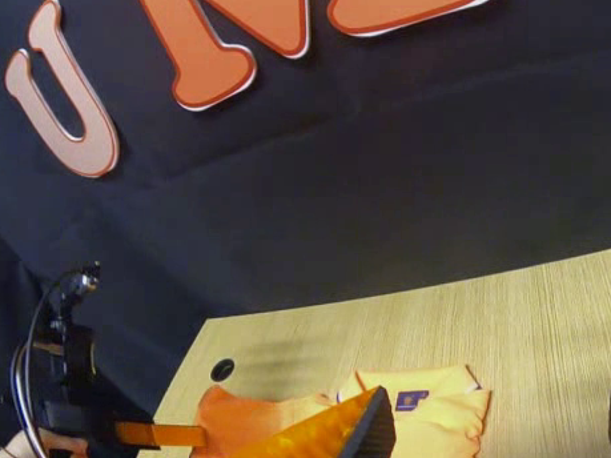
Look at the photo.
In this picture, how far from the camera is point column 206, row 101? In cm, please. I'd say 45 cm.
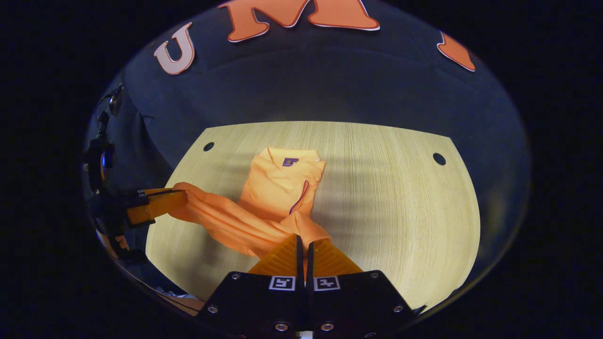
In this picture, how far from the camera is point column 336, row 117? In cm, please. I'd say 47 cm.
